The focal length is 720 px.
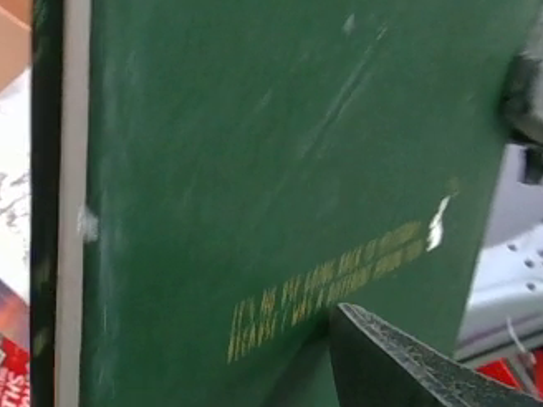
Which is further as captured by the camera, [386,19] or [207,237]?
[386,19]

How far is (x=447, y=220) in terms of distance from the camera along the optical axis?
189mm

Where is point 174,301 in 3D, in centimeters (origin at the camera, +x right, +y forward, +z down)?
(-1.4, 9.9, 1.4)

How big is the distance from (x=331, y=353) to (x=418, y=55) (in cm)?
6.1

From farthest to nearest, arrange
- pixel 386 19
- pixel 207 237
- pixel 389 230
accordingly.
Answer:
pixel 389 230, pixel 386 19, pixel 207 237

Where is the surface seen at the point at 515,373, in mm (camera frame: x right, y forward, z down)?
(459, 1456, 327)

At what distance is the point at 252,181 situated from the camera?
0.11 metres

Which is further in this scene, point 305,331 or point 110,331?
point 305,331

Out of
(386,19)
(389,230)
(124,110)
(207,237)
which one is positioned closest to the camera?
(124,110)

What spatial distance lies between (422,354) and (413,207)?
0.180 ft

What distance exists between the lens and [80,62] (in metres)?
0.08

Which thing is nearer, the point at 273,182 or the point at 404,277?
the point at 273,182

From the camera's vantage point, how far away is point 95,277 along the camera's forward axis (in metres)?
0.09

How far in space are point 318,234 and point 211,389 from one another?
0.04 m

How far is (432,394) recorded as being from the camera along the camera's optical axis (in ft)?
0.33

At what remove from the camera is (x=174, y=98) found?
8.8 centimetres

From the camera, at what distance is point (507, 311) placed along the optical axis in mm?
591

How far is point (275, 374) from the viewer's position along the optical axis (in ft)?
0.44

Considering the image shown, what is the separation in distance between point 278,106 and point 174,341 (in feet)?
0.12

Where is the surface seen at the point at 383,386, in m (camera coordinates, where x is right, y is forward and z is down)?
(0.018, 0.121, 0.030)

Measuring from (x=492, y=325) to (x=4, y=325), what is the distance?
37.9 cm

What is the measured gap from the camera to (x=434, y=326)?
0.678ft

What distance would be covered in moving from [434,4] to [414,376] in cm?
7.4
